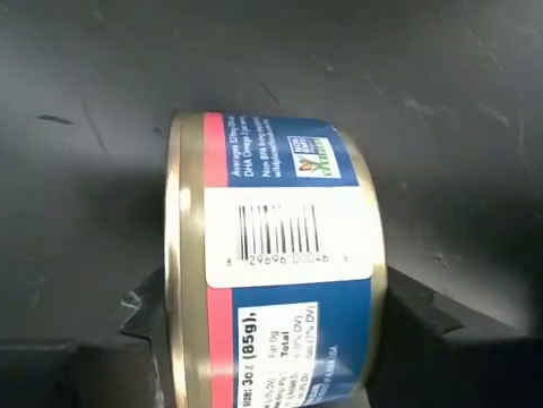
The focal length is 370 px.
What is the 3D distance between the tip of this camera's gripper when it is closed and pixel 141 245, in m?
0.07

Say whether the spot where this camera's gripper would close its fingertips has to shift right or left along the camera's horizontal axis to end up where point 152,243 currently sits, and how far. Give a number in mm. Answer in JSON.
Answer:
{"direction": "left", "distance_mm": 52}

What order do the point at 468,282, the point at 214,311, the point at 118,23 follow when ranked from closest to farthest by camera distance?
the point at 214,311 → the point at 118,23 → the point at 468,282

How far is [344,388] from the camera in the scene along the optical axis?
8.4 cm

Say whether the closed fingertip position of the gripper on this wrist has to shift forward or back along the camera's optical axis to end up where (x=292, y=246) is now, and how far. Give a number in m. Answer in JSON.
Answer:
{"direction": "back", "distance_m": 0.036}

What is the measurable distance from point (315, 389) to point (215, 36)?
124mm

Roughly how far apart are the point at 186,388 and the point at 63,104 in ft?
0.39

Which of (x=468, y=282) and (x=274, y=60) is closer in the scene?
(x=274, y=60)

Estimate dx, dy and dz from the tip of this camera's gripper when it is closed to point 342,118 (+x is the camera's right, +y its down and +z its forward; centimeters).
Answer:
(2.7, -5.2, 4.1)

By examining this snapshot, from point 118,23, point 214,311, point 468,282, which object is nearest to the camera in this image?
point 214,311

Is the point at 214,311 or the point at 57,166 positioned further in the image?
the point at 57,166

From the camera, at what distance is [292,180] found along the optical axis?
0.08 metres

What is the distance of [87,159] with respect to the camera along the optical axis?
0.14 metres

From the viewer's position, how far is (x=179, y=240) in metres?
0.07

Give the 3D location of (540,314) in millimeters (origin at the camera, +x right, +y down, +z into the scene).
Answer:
(120, 49, 174)

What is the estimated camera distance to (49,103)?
13.7cm

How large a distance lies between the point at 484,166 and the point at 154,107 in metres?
0.14

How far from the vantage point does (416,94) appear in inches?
5.98

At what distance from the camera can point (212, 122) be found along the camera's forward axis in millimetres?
86

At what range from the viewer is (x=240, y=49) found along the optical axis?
0.465 ft

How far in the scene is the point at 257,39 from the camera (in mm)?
142

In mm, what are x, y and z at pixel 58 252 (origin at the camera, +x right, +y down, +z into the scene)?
(-90, 20, 147)

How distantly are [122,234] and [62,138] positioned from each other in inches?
1.77

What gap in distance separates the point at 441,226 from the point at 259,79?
9.8 centimetres

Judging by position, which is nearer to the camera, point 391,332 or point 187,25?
point 391,332

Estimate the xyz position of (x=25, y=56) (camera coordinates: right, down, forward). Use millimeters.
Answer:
(-95, -57, 133)

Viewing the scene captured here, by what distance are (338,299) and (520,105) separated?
0.440 ft
